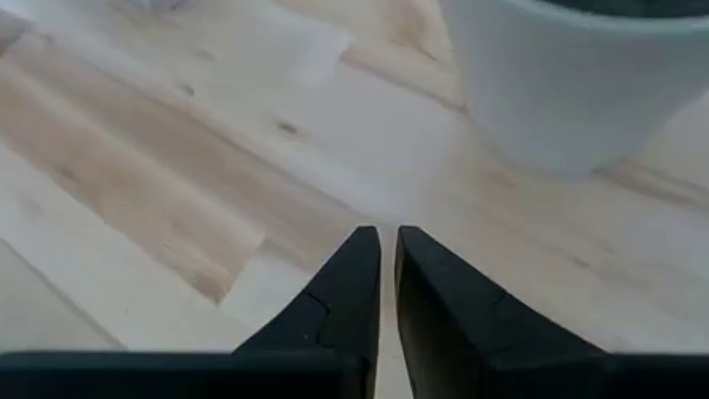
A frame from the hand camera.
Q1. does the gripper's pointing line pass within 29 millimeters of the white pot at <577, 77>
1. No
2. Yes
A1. 1

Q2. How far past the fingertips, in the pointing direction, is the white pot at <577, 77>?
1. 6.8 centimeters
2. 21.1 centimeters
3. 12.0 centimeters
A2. 1

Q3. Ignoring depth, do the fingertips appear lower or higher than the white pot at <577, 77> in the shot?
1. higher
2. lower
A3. 2

